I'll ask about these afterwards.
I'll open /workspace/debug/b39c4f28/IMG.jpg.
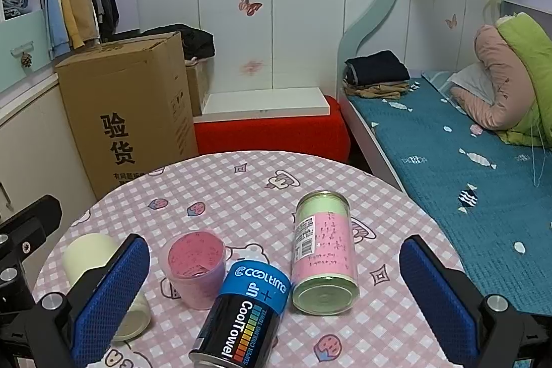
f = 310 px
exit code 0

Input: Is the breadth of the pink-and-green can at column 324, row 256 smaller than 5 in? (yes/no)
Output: yes
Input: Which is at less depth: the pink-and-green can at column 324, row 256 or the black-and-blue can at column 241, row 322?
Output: the black-and-blue can
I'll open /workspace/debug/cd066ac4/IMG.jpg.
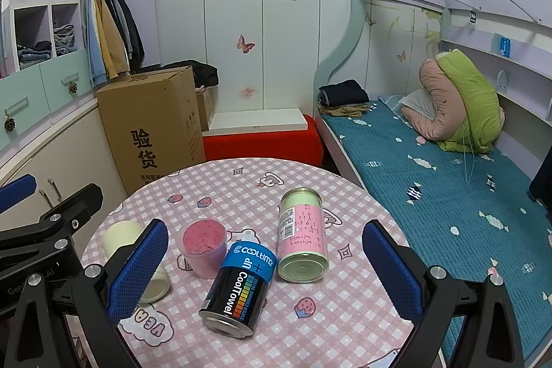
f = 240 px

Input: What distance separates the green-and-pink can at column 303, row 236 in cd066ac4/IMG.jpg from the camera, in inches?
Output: 11.4 in
